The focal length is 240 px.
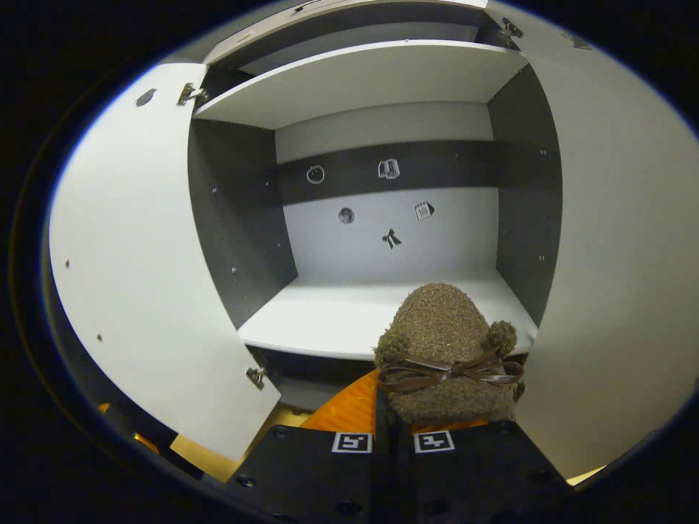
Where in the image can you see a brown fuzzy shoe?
[443,327]

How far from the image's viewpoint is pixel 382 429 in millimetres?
74

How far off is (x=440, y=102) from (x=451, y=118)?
0.052 meters

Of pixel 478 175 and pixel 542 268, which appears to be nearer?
pixel 542 268

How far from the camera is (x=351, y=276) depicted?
0.568m

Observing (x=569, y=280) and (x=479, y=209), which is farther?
(x=479, y=209)

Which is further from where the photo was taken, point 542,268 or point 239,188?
point 239,188

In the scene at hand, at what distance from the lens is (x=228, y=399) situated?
289mm

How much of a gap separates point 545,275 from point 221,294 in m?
0.491

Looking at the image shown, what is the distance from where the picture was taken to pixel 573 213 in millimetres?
134

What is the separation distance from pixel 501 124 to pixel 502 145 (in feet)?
0.161

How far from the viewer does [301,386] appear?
1.462ft

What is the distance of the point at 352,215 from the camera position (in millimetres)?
528

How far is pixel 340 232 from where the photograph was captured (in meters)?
0.554

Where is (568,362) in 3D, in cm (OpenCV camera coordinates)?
(21.4, 11.7, 13.5)

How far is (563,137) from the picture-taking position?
114 millimetres

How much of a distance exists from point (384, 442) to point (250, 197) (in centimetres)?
49.2

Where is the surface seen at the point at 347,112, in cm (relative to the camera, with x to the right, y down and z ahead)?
(-2.2, -38.8, 43.4)
